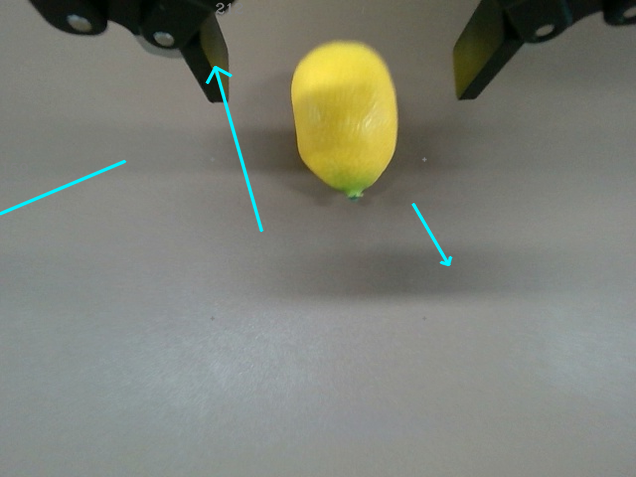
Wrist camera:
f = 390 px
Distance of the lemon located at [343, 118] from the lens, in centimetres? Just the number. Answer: 19.5
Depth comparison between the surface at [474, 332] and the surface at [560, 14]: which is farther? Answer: surface at [474, 332]
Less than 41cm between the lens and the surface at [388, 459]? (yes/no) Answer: Yes
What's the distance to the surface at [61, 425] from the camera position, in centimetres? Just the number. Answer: 21.2
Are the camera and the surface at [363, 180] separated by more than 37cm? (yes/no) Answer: No
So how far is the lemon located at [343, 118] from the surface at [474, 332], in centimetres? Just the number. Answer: 15.0
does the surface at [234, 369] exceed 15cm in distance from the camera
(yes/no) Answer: Yes
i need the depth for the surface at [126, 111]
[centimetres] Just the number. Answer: 25.4
